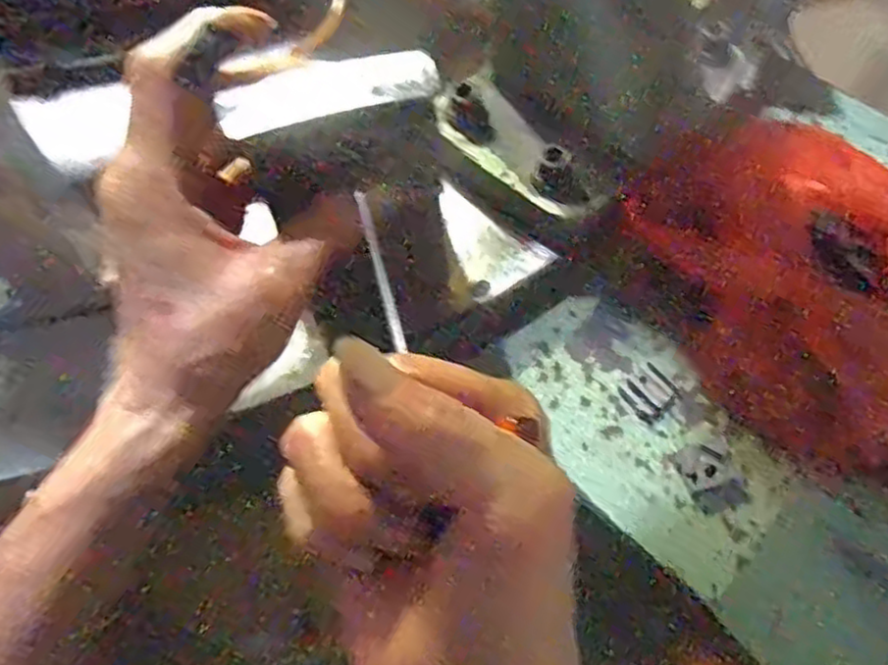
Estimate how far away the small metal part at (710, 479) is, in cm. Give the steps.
Edge pixels: (693, 443), (729, 509)
True size ≈ 3.7 cm
Size in the image = √((729 - 693)² + (509 - 443)²) = 75 px
Focal length ≈ 710 px
Distance = focal length · true size / size in the image = 710 · 3.7 / 75 = 35.0 cm
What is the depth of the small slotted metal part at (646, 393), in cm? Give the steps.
Edge pixels: (628, 373), (669, 412)
True size ≈ 2.9 cm
Size in the image = √((669 - 628)² + (412 - 373)²) = 57 px
Distance = focal length · true size / size in the image = 710 · 2.9 / 57 = 36.1 cm
